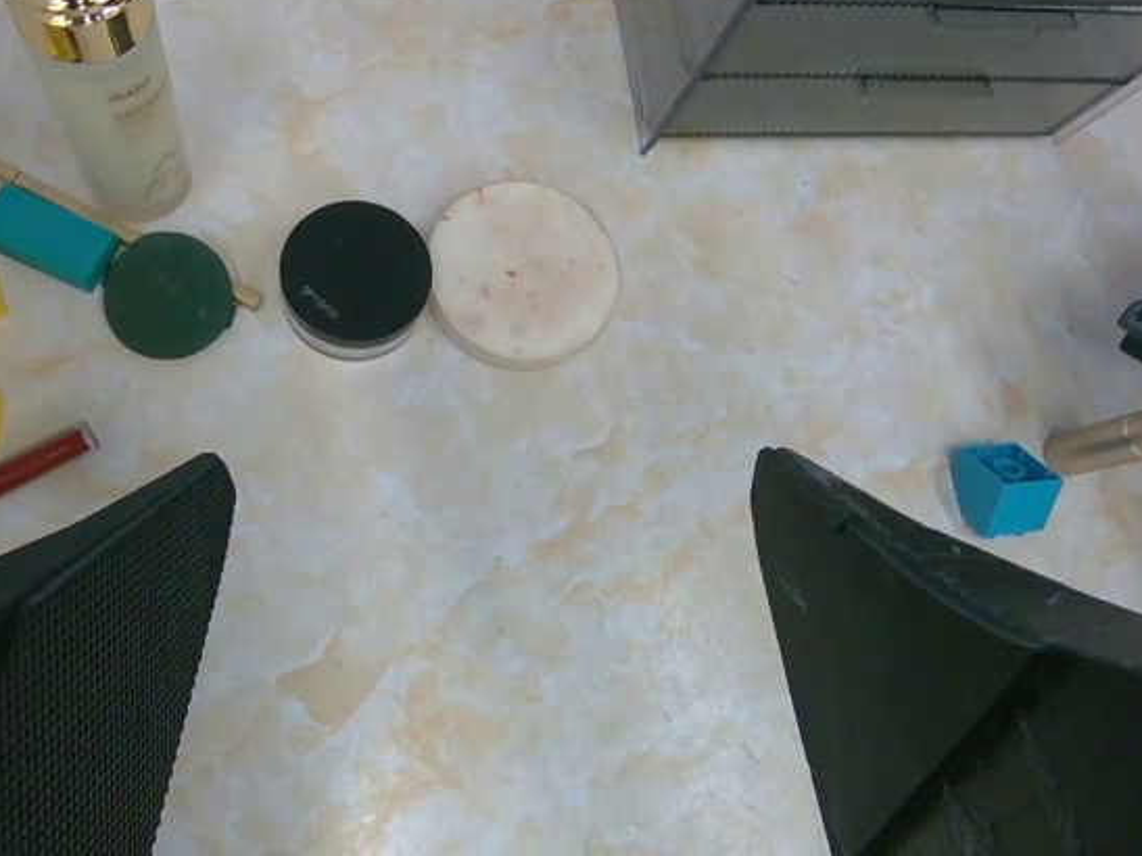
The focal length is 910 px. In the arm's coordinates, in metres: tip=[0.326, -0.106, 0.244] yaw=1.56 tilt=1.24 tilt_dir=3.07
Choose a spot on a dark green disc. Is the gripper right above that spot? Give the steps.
Dark green disc: pixel (165, 293)
Spot straight below the gripper: (388, 606)
Offset right in the image ~ -0.096 m
Offset up in the image ~ 0.120 m
Image right, in the arm's axes = (cos(yaw), sin(yaw)) = (cos(1.56), sin(1.56)) = (0.011, 1.000)
Image up, in the arm's axes = (-sin(yaw), cos(yaw)) = (-1.000, 0.011)
Move = offset right * image right + offset up * image up = -0.096 * (0.011, 1.000) + 0.120 * (-1.000, 0.011) = (-0.121, -0.095) m
New position = tip + move = (0.326, -0.106) + (-0.121, -0.095) = (0.205, -0.201) m
Length of the move = sqrt((-0.121)**2 + (-0.095)**2) = 0.154 m
Lined up (within 0.02 m)? 0.154 >= 0.02, so no
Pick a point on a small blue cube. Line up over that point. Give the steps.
Small blue cube: pixel (1007, 489)
Spot straight below the gripper: (388, 606)
Offset right in the image ~ 0.266 m
Offset up in the image ~ 0.051 m
Image right, in the arm's axes = (cos(yaw), sin(yaw)) = (cos(1.56), sin(1.56)) = (0.011, 1.000)
Image up, in the arm's axes = (-sin(yaw), cos(yaw)) = (-1.000, 0.011)
Move = offset right * image right + offset up * image up = 0.266 * (0.011, 1.000) + 0.051 * (-1.000, 0.011) = (-0.048, 0.267) m
New position = tip + move = (0.326, -0.106) + (-0.048, 0.267) = (0.278, 0.161) m
Length of the move = sqrt((-0.048)**2 + 0.267**2) = 0.271 m
Already lined up (within 0.02 m)? 0.271 >= 0.02, so no
